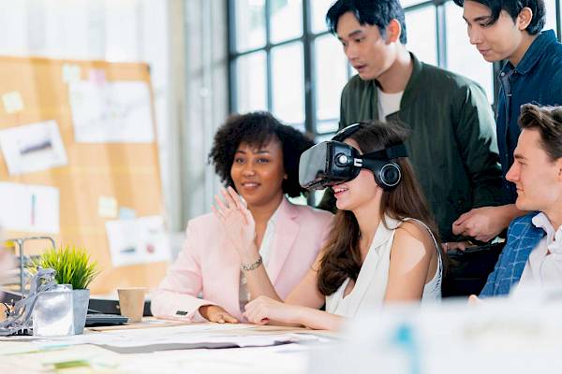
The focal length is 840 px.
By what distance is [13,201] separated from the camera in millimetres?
5113

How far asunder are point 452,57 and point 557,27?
31.7 inches

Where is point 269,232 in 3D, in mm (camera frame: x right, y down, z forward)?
(-44, 170, 3131)

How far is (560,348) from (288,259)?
236 centimetres

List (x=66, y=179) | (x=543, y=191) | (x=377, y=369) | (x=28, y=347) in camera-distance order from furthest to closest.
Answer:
(x=66, y=179)
(x=543, y=191)
(x=28, y=347)
(x=377, y=369)

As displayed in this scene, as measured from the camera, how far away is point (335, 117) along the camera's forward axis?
5234mm

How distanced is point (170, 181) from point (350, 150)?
3846mm

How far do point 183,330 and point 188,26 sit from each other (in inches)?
170

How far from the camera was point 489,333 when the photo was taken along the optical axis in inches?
27.8

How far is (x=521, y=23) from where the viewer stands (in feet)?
8.57

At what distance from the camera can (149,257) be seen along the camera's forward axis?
554 cm

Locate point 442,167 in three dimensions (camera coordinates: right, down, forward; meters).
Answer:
(0.58, -0.07, 3.02)

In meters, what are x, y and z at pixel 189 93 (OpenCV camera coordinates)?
(-0.68, -0.70, 6.21)

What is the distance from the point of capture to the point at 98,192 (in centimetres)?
546

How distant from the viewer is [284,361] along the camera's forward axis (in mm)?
1471

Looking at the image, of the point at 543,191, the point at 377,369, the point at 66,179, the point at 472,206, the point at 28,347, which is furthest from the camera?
the point at 66,179

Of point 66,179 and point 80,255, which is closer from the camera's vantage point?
point 80,255

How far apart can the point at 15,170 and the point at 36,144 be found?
0.72 ft

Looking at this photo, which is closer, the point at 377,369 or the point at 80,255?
the point at 377,369

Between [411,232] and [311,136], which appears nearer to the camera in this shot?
[411,232]

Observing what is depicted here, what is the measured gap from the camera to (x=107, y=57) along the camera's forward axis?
590cm

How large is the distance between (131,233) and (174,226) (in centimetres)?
77

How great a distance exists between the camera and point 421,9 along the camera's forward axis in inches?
178
